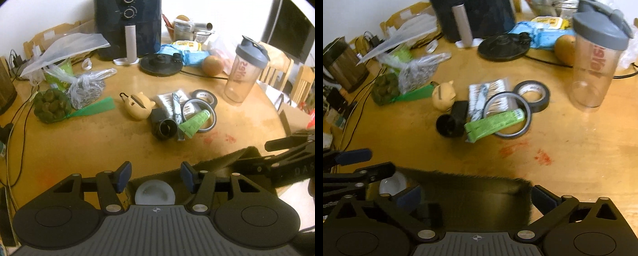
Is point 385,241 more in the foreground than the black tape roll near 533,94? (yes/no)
yes
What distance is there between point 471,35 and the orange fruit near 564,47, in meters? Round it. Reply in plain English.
The orange fruit near 564,47 lies at a distance from point 471,35 of about 0.27 m.
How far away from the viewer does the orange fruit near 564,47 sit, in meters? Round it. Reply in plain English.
The orange fruit near 564,47 has a depth from the camera of 0.32 m.
